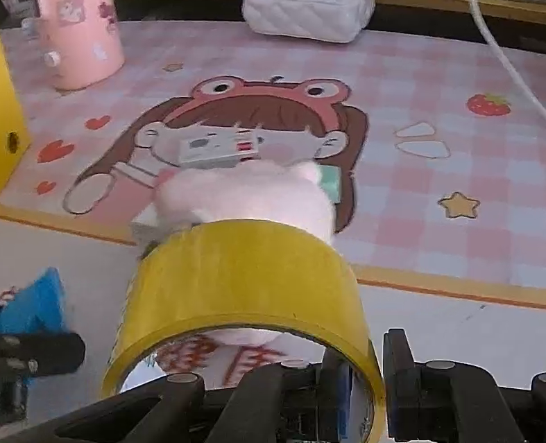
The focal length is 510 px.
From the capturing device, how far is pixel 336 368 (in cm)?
10.9

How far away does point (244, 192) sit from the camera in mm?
208

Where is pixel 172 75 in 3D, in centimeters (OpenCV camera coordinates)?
(-9.9, -13.8, 48.0)

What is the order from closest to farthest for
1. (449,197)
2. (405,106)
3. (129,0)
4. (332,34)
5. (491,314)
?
1. (491,314)
2. (449,197)
3. (405,106)
4. (332,34)
5. (129,0)

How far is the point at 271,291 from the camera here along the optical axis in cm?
11.3

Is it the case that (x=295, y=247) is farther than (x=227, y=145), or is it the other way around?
(x=227, y=145)

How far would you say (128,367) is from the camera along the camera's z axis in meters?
0.112

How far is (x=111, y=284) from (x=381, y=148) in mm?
200

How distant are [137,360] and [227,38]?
485 millimetres

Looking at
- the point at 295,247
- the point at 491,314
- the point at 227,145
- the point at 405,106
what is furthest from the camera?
the point at 405,106

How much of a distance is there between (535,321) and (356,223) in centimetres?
11.6

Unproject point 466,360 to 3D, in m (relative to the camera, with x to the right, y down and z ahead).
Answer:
(0.087, 0.064, 0.221)

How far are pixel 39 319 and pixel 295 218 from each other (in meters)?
0.119

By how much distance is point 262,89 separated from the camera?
1.436 feet

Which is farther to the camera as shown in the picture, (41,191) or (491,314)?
(41,191)

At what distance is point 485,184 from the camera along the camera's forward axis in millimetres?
313

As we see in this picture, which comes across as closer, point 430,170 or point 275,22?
point 430,170

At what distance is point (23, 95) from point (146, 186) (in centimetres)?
26.0

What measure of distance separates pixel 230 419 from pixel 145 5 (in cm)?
67.6

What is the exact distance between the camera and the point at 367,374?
10.9 centimetres

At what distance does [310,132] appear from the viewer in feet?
1.239

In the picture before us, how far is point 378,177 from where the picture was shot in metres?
0.329

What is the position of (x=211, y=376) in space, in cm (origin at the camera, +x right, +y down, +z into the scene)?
(-3.0, 7.1, 23.2)
